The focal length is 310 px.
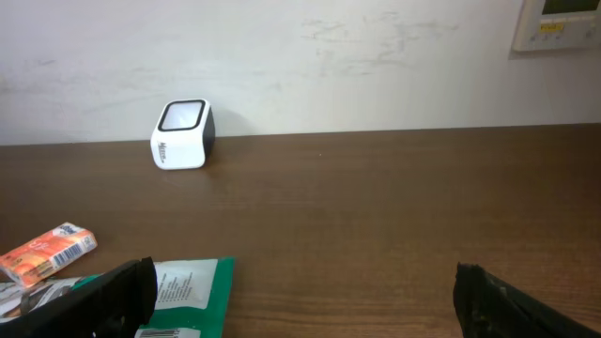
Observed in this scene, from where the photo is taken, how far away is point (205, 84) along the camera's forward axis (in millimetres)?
598

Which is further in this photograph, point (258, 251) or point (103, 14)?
point (103, 14)

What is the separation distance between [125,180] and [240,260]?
11.93 inches

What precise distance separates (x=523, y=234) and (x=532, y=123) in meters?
0.361

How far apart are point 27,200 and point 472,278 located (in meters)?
0.621

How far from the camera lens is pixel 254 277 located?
31.3 cm

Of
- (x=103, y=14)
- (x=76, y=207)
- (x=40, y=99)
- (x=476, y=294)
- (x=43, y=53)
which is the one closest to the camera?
(x=476, y=294)

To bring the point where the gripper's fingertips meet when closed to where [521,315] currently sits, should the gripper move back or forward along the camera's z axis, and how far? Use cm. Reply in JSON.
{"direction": "back", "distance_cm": 2.9}

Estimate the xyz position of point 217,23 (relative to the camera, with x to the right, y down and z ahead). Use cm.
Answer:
(-14.3, -25.6, 53.9)

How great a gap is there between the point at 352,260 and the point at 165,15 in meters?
0.519

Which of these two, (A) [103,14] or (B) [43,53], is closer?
(A) [103,14]

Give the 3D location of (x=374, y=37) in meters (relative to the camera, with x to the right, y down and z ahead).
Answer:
(0.133, -0.229, 0.530)

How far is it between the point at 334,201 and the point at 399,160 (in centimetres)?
15.9

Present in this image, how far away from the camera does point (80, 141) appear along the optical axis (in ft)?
2.250

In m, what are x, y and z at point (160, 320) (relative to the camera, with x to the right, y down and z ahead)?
(-0.109, 0.121, 0.239)

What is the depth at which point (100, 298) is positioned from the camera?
73 millimetres

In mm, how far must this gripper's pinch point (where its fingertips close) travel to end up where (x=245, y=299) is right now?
221

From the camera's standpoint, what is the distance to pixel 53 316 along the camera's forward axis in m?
0.061

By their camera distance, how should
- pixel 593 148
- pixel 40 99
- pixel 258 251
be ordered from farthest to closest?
1. pixel 40 99
2. pixel 593 148
3. pixel 258 251

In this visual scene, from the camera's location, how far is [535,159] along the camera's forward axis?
0.479m

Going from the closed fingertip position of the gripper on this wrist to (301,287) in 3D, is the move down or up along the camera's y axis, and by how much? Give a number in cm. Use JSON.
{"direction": "down", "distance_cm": 8.2}

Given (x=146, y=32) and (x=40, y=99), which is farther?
(x=40, y=99)

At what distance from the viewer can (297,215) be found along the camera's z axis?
0.397 meters

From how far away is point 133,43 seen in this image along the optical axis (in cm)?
56.7

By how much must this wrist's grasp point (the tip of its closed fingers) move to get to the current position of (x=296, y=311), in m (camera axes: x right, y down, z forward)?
(-0.001, 0.095, 0.181)

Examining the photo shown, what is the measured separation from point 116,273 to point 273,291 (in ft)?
0.771

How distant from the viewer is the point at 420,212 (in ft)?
1.257
